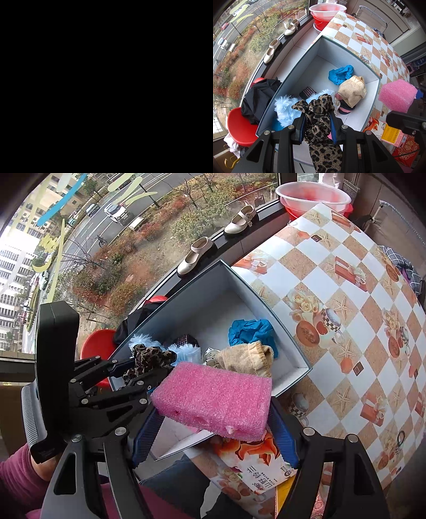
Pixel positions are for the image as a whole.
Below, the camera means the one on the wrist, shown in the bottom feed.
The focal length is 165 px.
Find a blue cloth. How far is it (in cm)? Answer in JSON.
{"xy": [250, 330], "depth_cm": 25.7}
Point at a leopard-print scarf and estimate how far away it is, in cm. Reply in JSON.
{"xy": [149, 357], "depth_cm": 17.7}
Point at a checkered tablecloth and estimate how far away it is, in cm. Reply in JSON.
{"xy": [345, 305], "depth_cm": 24.5}
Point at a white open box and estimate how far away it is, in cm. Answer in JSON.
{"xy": [300, 357], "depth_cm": 19.3}
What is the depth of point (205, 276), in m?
0.233
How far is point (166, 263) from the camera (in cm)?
127.5
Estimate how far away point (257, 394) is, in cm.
9.5
